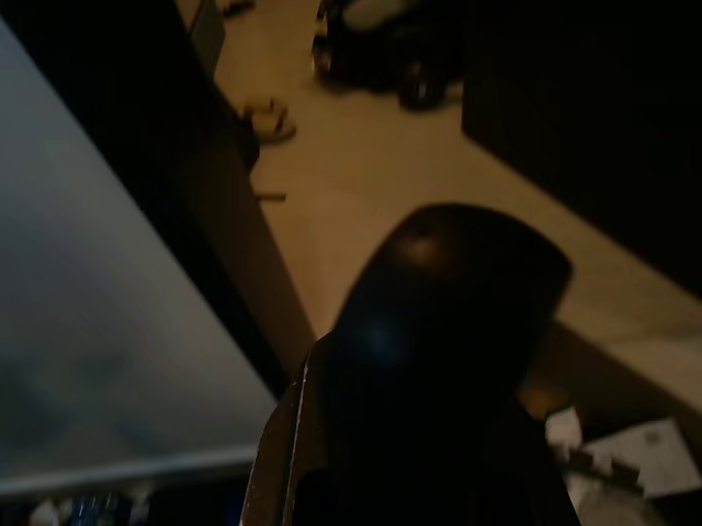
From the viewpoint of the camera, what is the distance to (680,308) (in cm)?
79.2

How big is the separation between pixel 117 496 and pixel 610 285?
3.053 ft

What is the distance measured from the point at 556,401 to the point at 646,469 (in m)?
0.151

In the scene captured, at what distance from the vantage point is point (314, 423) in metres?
0.072

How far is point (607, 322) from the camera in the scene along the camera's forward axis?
2.606ft

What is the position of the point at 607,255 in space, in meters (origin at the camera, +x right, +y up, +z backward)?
(0.510, 0.001, -0.877)

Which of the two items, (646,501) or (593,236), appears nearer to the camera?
(646,501)

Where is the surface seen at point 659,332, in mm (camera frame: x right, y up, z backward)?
(542, -134, -771)

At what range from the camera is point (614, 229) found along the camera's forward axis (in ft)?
2.864

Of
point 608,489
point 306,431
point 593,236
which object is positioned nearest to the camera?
point 306,431

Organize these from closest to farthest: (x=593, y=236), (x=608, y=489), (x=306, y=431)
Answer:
(x=306, y=431) → (x=608, y=489) → (x=593, y=236)

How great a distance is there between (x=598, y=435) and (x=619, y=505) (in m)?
0.121

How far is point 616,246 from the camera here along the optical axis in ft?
2.902

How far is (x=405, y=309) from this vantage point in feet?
0.233

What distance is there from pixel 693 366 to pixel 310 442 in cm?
88.6

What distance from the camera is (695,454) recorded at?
0.553 metres

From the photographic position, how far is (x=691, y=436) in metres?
0.547

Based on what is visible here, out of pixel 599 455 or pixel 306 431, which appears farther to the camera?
pixel 599 455

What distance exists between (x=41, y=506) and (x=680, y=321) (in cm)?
110.2

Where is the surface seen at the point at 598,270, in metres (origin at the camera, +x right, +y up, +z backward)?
(0.484, -0.027, -0.861)

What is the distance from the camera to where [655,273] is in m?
0.837
